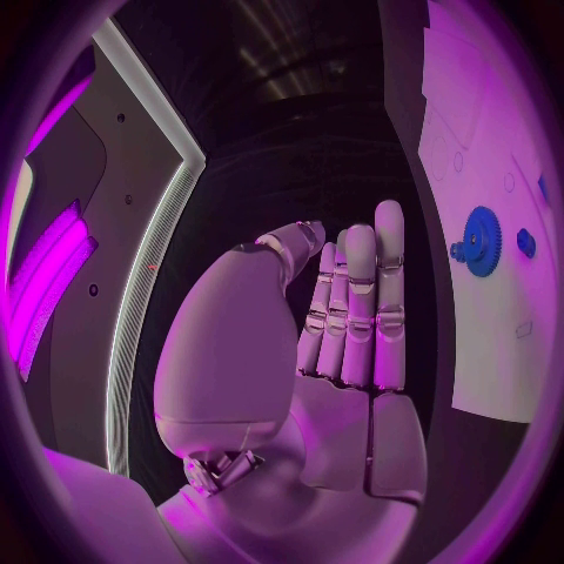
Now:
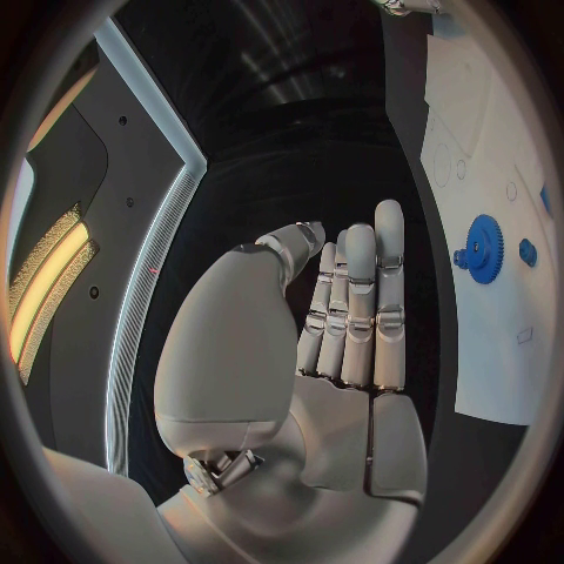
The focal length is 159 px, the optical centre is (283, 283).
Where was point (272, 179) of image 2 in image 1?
[270, 174]
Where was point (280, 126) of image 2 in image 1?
[278, 121]
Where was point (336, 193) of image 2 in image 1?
[334, 188]
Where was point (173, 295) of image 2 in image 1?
[172, 291]
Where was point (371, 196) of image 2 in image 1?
[370, 193]
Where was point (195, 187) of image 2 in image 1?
[194, 183]
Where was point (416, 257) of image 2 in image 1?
[414, 253]
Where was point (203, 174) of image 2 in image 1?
[202, 170]
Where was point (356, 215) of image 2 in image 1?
[355, 212]
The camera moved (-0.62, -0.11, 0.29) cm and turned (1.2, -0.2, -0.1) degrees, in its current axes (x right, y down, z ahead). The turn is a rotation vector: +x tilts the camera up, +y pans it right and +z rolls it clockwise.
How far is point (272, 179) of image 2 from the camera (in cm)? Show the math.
Same point in image 1: (270, 174)
Lens distortion: too large to triangulate
Depth ≈ 97.1 cm
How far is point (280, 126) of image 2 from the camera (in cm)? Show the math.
Same point in image 1: (278, 121)
Lens distortion: small
Corrected for the turn = (278, 121) rotated by (-1.2, 0.2, 0.1) degrees = (279, 128)
Disparity in y = 128 - 126 = 2 px, too small to triangulate
Depth ≈ 115.8 cm
